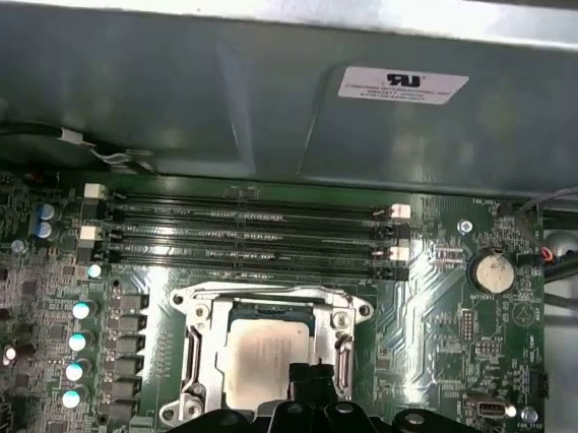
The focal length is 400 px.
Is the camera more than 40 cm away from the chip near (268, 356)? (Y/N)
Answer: N
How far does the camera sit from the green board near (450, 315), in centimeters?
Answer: 21 cm
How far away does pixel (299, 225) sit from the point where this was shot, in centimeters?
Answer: 21 cm
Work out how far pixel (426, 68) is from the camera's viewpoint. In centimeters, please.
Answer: 9 cm
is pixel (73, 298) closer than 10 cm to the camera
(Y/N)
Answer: N
